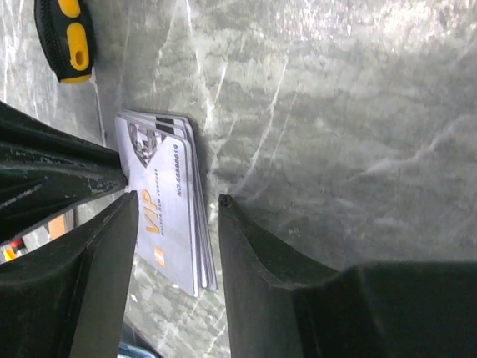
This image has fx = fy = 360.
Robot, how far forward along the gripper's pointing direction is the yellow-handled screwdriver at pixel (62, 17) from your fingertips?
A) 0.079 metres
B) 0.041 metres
A
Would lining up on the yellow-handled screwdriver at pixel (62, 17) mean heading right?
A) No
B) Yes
A
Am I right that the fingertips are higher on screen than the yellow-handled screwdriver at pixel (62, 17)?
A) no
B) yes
A
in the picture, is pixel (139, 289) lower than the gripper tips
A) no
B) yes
B
